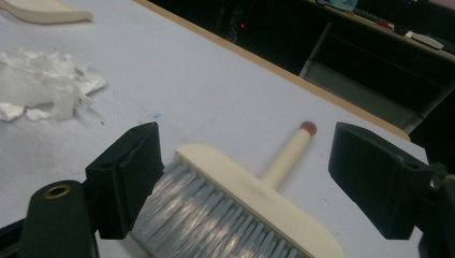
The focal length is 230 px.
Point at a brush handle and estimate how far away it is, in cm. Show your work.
Location: (274, 175)
Opposite edges: (282, 148), (297, 160)
Apparent size = √((297 − 282)² + (160 − 148)²) = 19 px
Physical size ≈ 2.2 cm
Distance from the camera = focal length × physical size ÷ apparent size = 230 × 2.2 ÷ 19 = 26.6 cm
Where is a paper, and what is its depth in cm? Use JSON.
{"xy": [43, 77], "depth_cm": 21.7}
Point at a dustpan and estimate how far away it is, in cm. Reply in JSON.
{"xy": [43, 12], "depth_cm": 33.9}
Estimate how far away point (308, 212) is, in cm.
22.1
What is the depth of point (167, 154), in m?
0.227
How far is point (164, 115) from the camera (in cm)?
27.0
